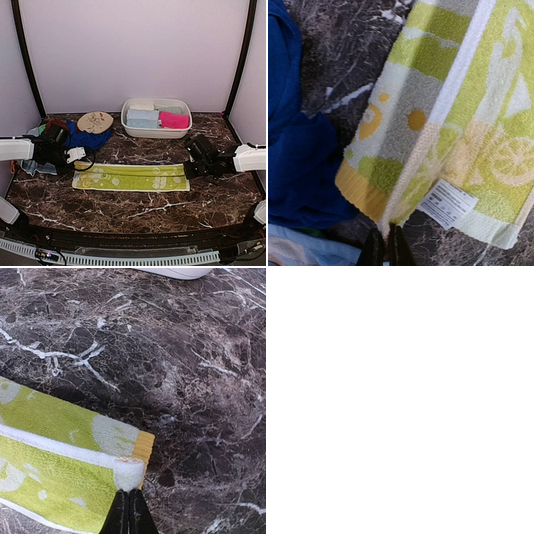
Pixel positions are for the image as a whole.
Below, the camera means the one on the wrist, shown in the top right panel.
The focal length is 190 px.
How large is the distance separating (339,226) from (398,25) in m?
0.18

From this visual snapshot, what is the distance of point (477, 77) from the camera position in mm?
101

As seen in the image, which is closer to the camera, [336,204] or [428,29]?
[428,29]

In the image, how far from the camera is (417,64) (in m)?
0.11

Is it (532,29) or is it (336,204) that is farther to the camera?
(336,204)

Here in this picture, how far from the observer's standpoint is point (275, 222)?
0.479ft

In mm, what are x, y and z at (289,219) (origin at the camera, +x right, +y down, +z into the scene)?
(-108, 87, 152)

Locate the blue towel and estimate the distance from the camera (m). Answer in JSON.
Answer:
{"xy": [270, 138], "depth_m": 0.142}

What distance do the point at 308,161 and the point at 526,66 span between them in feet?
0.54

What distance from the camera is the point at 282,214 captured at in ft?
0.41

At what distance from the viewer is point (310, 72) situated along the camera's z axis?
15.2cm

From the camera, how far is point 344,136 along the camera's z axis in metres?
0.15

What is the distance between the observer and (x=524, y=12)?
96 mm

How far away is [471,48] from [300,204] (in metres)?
0.16

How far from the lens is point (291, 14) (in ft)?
0.51

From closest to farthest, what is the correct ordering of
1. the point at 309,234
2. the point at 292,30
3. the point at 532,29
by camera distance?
the point at 532,29 < the point at 292,30 < the point at 309,234

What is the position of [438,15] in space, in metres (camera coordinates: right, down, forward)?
(0.025, -0.074, 0.104)
